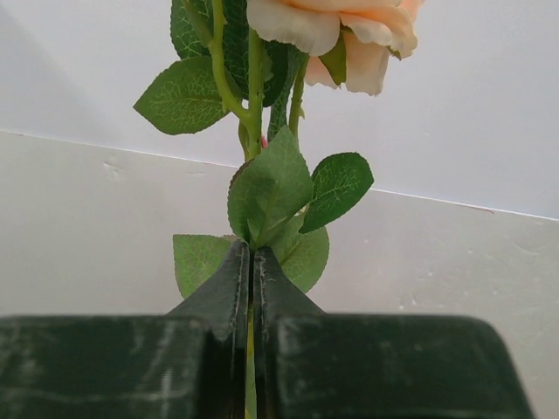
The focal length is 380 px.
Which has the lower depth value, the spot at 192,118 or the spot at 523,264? The spot at 192,118
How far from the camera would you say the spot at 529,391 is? 39.8 cm
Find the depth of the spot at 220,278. 10.4 cm
